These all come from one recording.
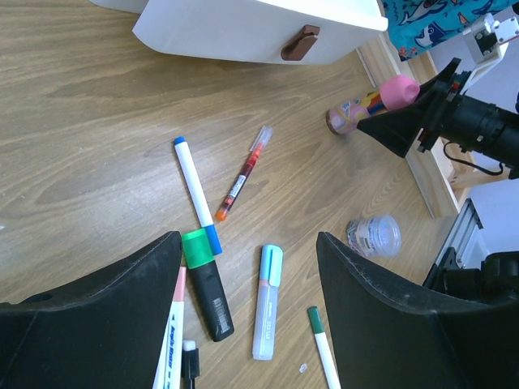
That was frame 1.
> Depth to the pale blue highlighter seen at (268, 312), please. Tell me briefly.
33.3 cm.
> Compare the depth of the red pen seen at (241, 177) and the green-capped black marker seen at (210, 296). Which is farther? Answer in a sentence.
I'd go with the red pen.
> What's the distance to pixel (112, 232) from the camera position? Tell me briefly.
About 26.6 cm from the camera.
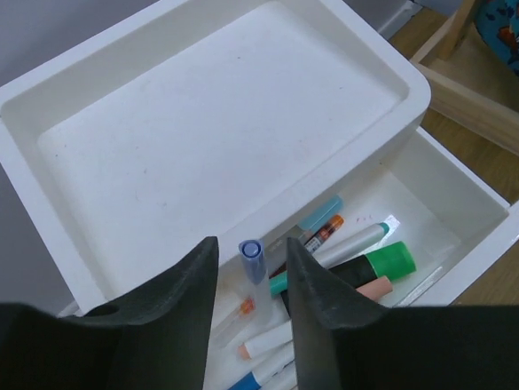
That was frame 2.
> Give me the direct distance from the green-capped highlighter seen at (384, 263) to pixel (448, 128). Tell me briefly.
Somewhere around 34.9 cm.
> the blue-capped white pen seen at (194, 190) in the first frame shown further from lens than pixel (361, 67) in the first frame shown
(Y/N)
N.
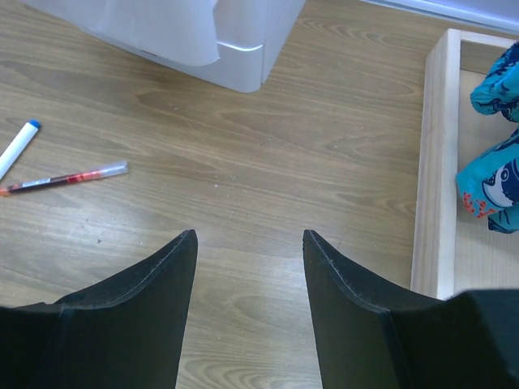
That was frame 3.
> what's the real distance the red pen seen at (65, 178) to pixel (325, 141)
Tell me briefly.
Straight line: 30.6 cm.
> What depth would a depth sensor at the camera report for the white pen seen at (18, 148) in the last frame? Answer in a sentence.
I'd say 36.4 cm.
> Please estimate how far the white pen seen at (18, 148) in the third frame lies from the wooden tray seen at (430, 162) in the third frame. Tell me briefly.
~47.3 cm
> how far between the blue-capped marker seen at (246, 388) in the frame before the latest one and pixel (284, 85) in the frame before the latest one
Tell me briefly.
approx 22.7 cm
